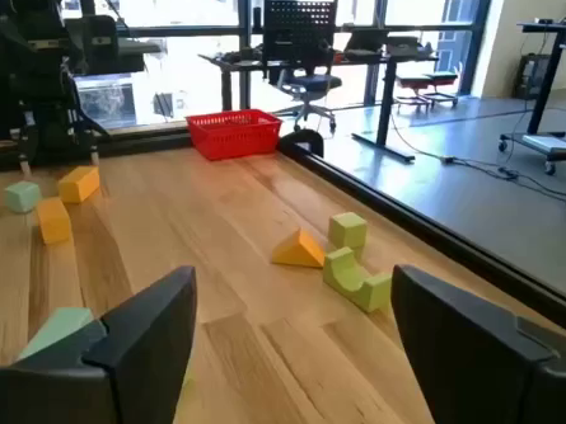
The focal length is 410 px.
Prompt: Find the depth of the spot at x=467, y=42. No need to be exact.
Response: 523 cm

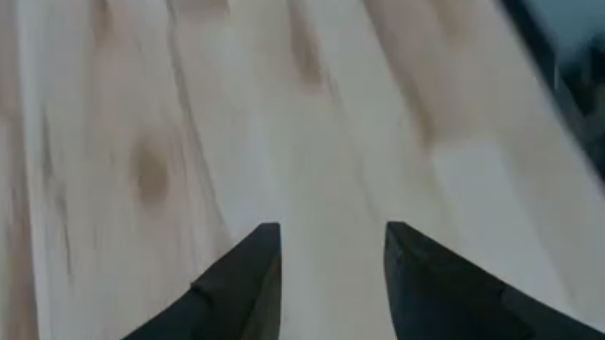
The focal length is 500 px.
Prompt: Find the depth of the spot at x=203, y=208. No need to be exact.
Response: 27 cm

